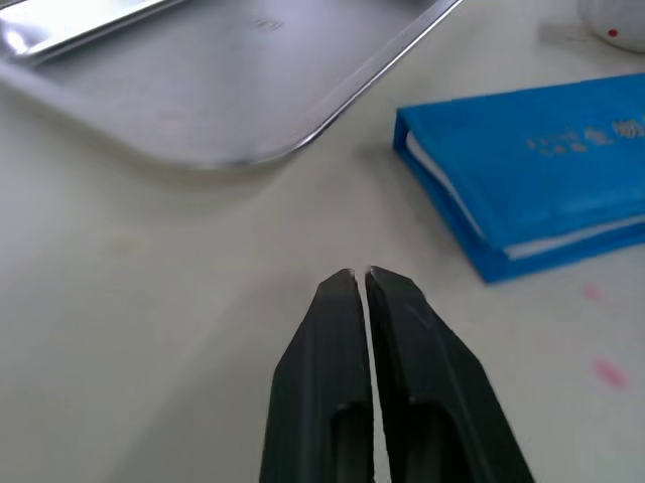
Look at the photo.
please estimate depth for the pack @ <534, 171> It's roughly 15.9 centimeters from the lens.
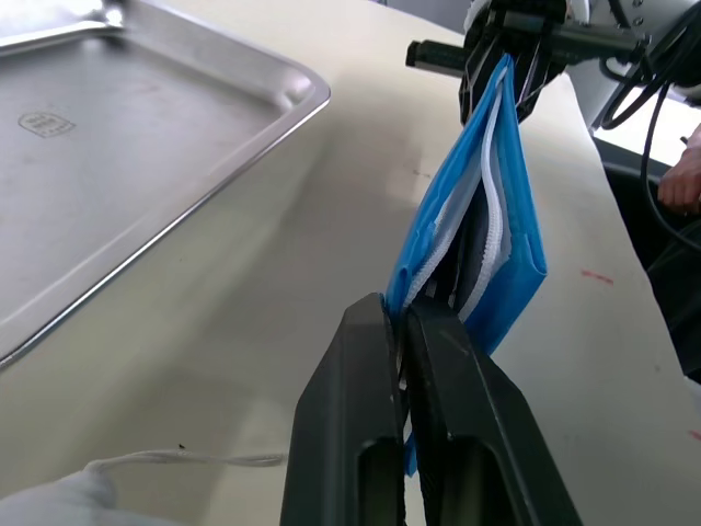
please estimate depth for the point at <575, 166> It's roughly 39.1 centimeters from the lens.
